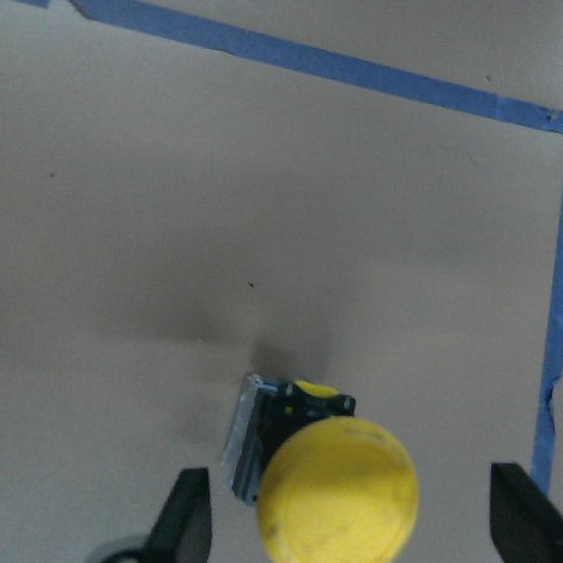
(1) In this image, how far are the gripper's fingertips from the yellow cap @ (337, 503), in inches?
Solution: 1.5
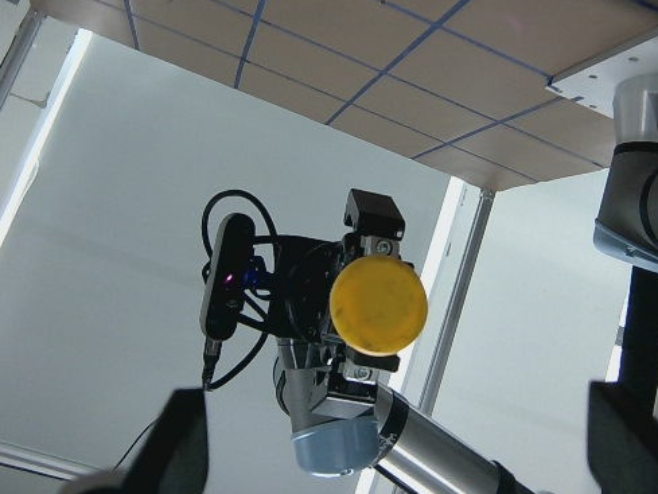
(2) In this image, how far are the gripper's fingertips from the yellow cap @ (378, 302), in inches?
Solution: 4.9
